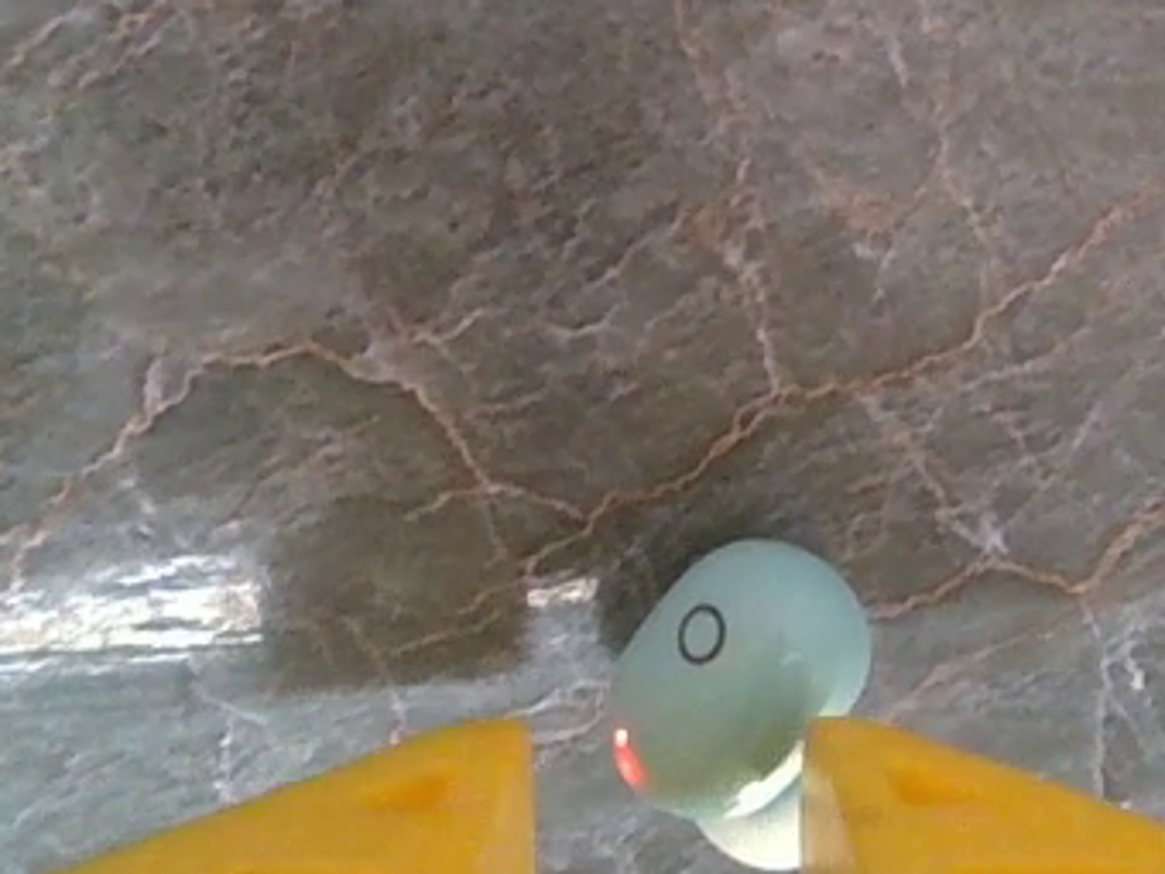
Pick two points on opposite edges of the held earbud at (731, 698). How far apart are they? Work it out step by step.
Real span ≈ 2.1 cm
Edge pixels: (686, 817), (791, 541)
Apparent span = √((791 - 686)² + (817 - 541)²) = 295 px
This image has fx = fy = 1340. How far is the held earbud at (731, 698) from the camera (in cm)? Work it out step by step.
Distance from the camera = focal length × real span / apparent span = 1340 × 2.1 / 295 = 9.5 cm
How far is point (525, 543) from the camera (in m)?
0.102
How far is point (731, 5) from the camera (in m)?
0.091
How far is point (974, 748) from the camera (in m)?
0.112
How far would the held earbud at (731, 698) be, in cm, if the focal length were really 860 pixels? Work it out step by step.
Distance from the camera = focal length × real span / apparent span = 860 × 2.1 / 295 = 6.1 cm
